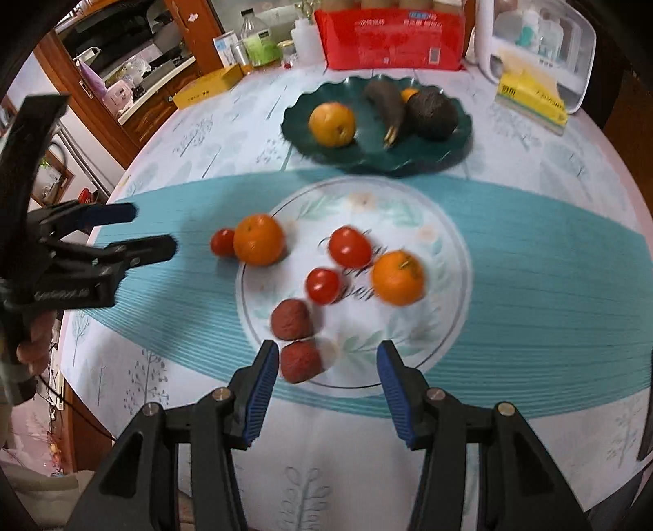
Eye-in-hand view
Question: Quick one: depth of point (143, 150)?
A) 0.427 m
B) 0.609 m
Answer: A

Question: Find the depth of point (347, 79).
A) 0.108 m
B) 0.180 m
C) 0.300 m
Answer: C

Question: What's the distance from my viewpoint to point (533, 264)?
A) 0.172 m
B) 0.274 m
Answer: A

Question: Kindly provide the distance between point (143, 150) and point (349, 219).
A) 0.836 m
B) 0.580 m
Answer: B

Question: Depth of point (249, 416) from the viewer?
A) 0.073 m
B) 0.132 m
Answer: A

